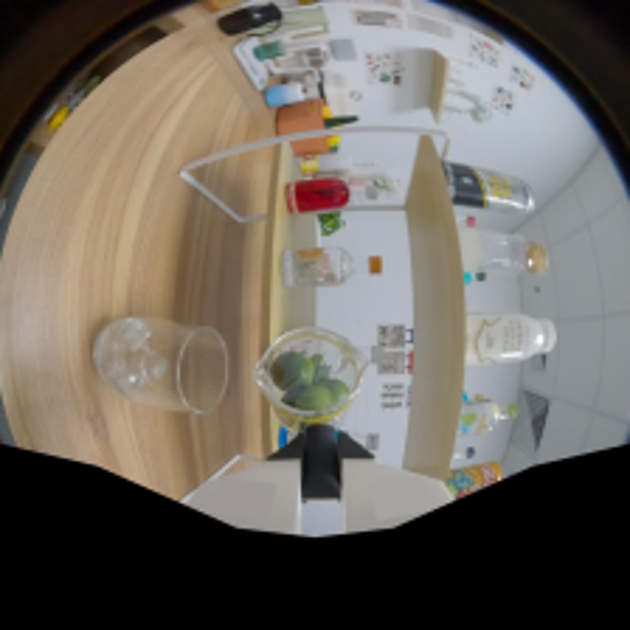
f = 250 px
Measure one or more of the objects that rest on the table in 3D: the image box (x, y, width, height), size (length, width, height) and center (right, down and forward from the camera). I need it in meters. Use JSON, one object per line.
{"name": "clear drinking glass", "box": [93, 318, 135, 95], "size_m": [0.065, 0.063, 0.136], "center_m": [-0.142, 0.038, 0.164]}

